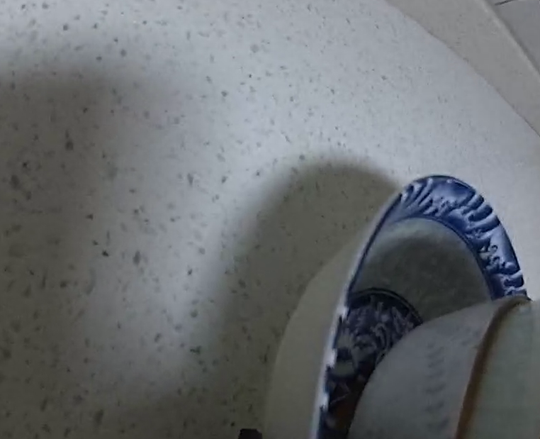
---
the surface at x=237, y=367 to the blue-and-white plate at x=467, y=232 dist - 109 mm.
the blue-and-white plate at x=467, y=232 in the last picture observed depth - 169 mm.
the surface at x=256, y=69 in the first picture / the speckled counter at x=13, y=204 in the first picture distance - 103 mm.
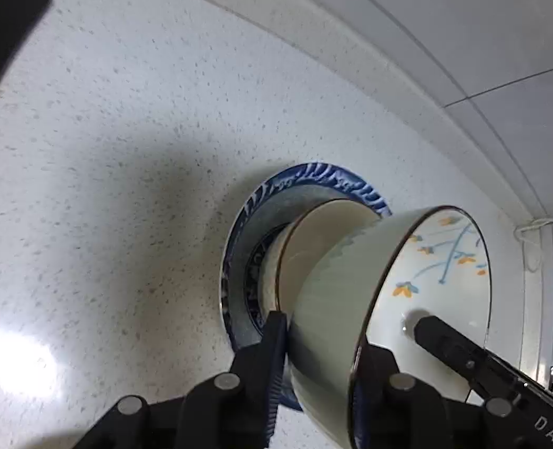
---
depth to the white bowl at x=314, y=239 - 167 mm.
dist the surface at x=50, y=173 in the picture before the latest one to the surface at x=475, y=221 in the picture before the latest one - 153 mm.
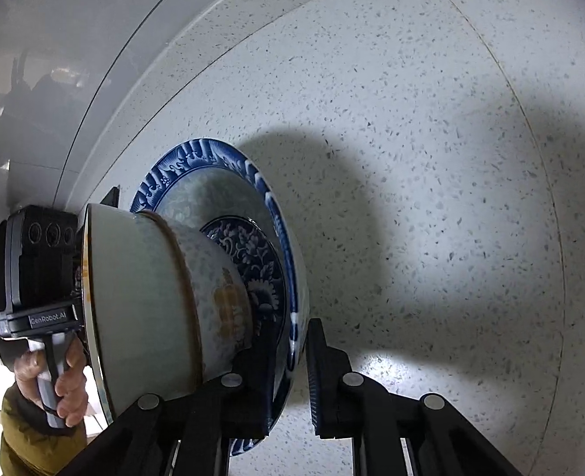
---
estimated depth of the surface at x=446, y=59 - 150 mm.
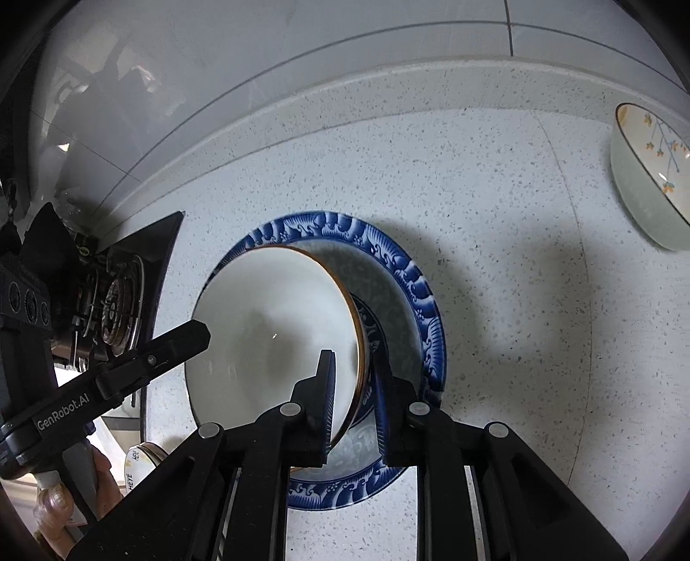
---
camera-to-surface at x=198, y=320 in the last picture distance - 167 mm.
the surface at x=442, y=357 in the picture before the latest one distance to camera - 137 mm.
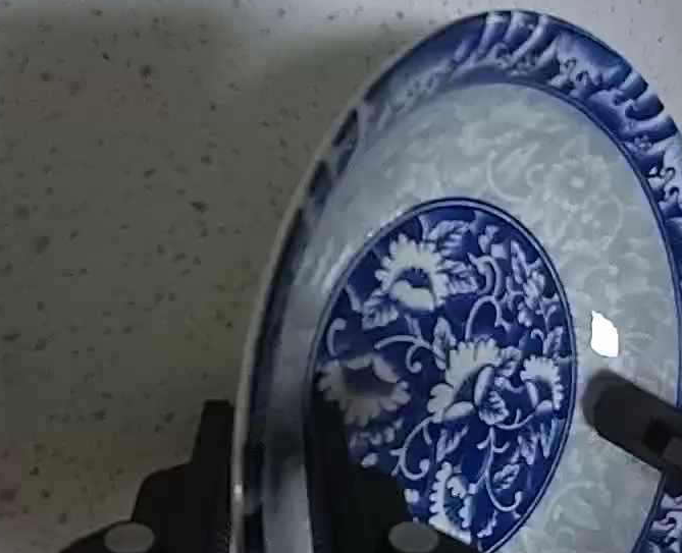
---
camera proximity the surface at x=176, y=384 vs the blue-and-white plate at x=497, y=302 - The surface at x=176, y=384.
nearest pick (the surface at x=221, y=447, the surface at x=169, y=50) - The surface at x=221, y=447.
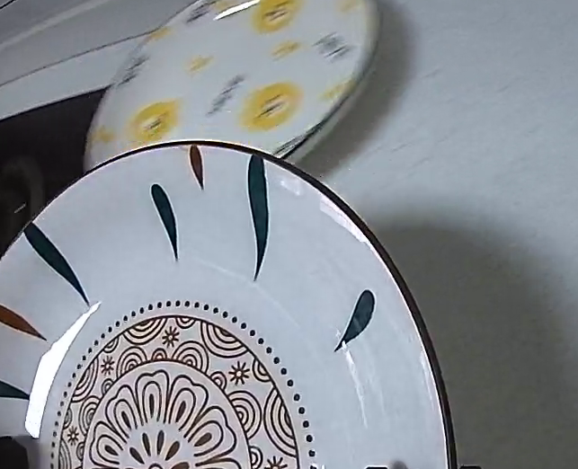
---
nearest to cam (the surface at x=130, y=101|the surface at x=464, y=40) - The surface at x=464, y=40.
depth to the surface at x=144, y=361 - 171 mm.
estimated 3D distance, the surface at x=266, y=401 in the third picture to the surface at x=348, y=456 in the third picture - 159 mm.
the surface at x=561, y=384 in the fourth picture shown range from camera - 117 mm.
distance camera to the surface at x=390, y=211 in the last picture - 254 mm.
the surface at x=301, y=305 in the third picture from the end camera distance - 167 mm.
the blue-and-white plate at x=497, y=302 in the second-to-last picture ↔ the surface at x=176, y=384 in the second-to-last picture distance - 92 mm.
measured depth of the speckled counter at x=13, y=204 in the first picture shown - 96 mm.
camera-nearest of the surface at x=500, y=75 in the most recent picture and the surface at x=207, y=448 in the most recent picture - The surface at x=207, y=448 in the most recent picture.
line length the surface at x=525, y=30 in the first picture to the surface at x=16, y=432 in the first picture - 415 mm.
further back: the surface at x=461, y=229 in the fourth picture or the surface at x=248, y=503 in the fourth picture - The surface at x=461, y=229 in the fourth picture.
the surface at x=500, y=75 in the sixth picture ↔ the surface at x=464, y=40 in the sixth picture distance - 38 mm.
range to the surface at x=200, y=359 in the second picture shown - 208 mm.
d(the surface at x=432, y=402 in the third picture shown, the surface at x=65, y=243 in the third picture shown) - 318 mm.
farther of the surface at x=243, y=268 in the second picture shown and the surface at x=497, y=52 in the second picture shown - The surface at x=497, y=52 in the second picture shown.
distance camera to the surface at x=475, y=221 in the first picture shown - 165 mm.
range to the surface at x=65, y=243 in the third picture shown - 208 mm.
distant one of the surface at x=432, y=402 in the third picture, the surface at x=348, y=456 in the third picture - The surface at x=348, y=456 in the third picture.
